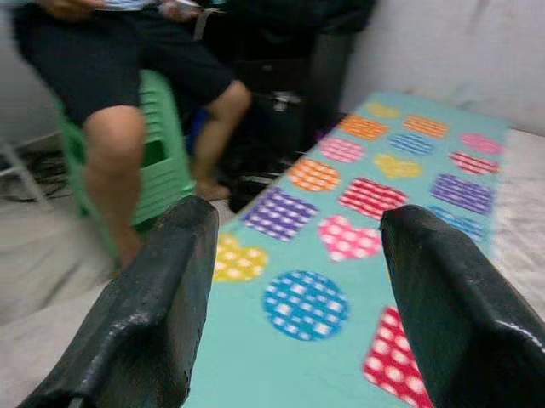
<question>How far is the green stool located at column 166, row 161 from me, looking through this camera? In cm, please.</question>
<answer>~104.7 centimeters</answer>
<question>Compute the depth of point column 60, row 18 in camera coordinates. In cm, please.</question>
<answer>~83.1 centimeters</answer>
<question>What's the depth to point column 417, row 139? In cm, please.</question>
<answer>~105.8 centimeters</answer>
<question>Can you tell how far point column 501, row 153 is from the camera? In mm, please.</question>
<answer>~1043 millimeters</answer>
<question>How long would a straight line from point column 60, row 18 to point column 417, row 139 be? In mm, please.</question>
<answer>~1007 millimeters</answer>
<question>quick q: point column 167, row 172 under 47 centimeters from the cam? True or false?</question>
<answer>false</answer>
